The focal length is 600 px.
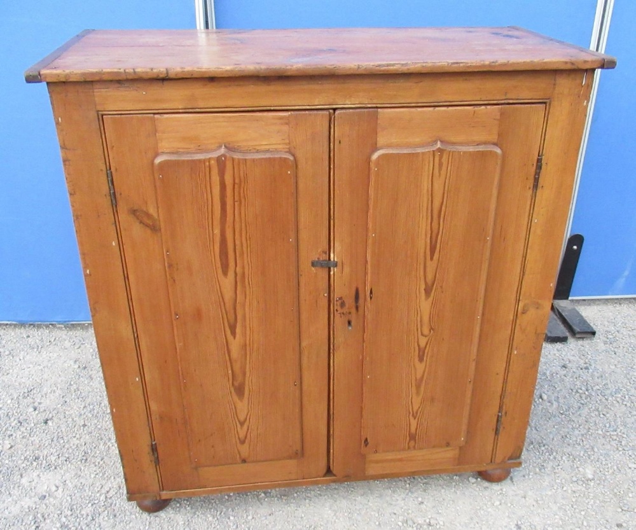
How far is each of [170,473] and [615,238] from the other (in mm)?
1983

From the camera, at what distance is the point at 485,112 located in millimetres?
1251

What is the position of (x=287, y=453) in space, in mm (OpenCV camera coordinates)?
(-82, 500, 1589)

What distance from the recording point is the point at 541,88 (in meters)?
1.25

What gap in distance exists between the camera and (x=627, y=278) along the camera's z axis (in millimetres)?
2602

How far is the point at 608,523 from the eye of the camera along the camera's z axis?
1620 mm

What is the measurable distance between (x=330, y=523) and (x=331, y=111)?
43.5 inches

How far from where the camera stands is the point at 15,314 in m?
2.49

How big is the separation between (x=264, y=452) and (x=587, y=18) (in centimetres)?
183

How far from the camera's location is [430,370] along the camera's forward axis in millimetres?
1516

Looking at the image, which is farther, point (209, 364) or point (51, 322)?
point (51, 322)

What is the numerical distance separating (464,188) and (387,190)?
17 cm

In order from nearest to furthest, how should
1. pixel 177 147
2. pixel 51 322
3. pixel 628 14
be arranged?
pixel 177 147 → pixel 628 14 → pixel 51 322

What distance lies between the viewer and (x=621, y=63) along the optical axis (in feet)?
7.13

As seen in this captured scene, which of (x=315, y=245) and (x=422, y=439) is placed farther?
(x=422, y=439)

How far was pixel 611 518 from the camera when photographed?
1636mm

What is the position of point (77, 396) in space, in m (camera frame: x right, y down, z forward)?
(-0.85, 0.46, 2.11)

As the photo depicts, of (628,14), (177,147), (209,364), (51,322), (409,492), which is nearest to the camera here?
(177,147)

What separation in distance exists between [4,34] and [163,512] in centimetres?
162

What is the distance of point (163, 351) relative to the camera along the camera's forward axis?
4.68ft

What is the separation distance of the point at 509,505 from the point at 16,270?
1.98 m

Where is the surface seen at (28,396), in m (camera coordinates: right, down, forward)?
(-1.02, 0.46, 2.11)

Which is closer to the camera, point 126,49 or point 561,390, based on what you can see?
point 126,49
